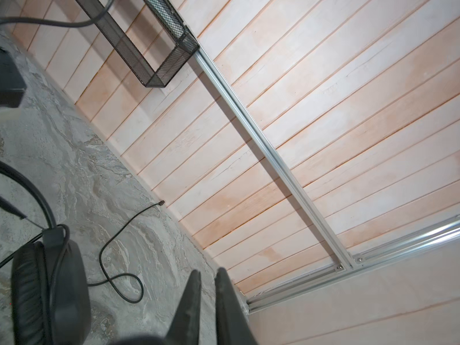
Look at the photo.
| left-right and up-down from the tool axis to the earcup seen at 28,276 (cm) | 14 left; 5 down |
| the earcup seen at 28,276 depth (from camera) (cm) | 15 |
